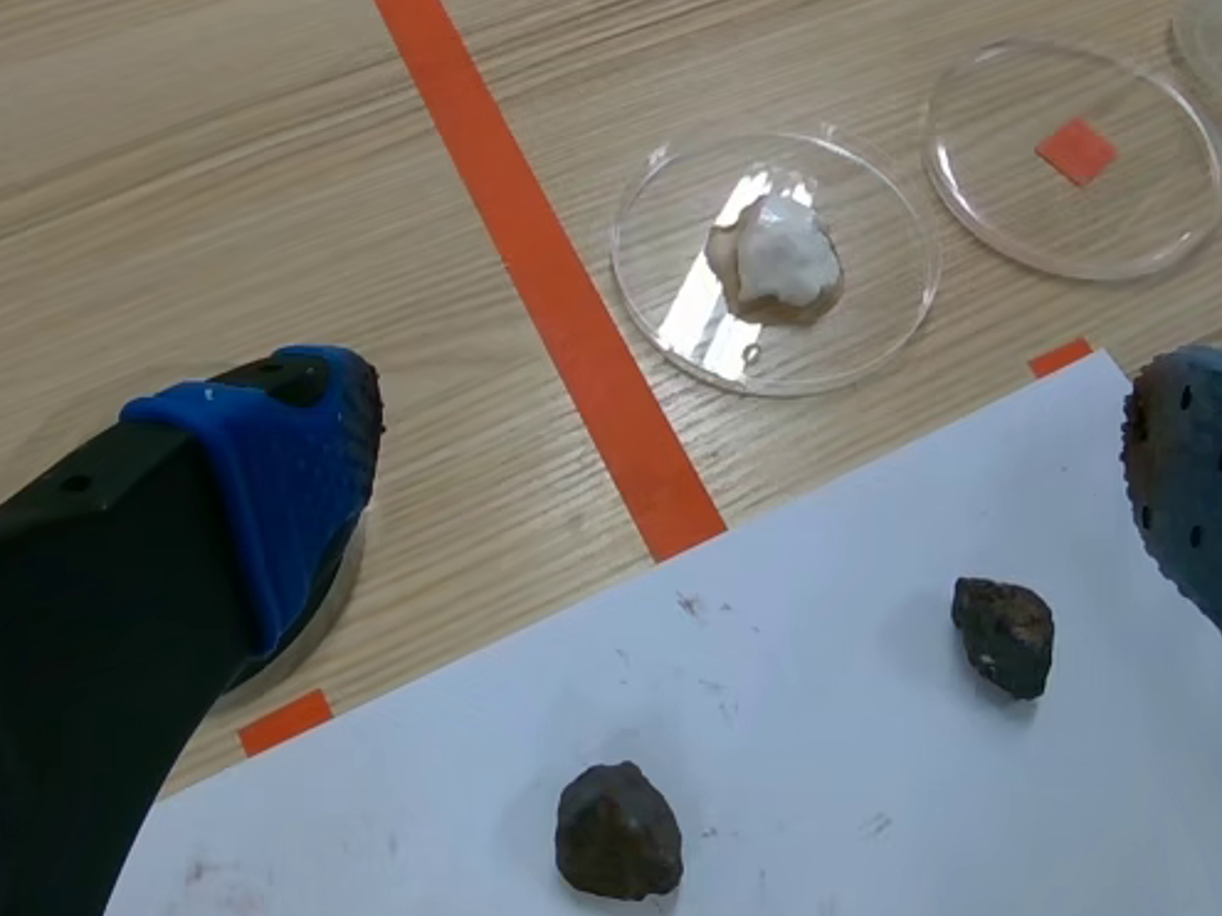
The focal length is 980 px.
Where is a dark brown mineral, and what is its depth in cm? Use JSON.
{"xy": [618, 835], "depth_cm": 19.0}
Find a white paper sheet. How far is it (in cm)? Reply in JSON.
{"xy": [875, 811], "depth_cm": 21.2}
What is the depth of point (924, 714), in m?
0.22
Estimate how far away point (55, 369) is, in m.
0.26
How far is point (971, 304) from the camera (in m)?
0.27
